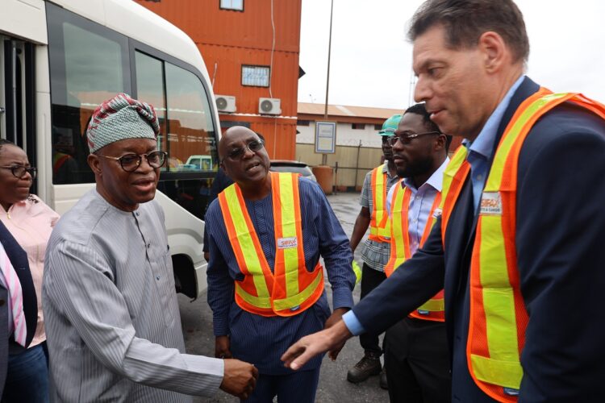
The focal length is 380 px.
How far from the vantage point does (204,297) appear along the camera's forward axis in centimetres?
516

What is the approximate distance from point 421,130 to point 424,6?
4.08 ft

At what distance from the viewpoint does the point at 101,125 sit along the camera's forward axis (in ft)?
4.64

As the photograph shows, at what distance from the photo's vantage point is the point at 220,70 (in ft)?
44.6

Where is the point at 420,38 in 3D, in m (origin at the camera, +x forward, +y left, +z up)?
(1.15, -0.36, 0.50)

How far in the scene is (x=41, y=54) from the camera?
225 centimetres

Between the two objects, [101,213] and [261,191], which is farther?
[261,191]

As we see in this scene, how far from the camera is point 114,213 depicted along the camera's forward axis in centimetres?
145

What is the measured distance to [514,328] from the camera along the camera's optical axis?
978 millimetres

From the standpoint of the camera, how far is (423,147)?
2348 millimetres

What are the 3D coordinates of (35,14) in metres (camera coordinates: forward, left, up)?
(2.18, 1.53, 1.08)

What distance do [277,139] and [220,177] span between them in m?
10.4

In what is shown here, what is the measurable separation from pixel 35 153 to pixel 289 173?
1.58 meters

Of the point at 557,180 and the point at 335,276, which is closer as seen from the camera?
the point at 557,180

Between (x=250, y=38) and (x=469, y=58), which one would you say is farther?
(x=250, y=38)

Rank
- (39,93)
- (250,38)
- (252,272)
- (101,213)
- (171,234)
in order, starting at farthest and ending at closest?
1. (250,38)
2. (171,234)
3. (39,93)
4. (252,272)
5. (101,213)

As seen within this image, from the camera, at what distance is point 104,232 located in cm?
135

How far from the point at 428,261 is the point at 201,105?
310cm

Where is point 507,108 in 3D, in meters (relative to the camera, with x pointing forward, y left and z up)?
(1.03, -0.56, 0.25)

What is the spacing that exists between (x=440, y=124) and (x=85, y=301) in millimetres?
1261

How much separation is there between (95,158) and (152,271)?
1.62 ft

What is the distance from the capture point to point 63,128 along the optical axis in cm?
244

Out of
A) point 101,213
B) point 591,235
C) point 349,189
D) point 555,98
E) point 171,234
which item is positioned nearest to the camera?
point 591,235
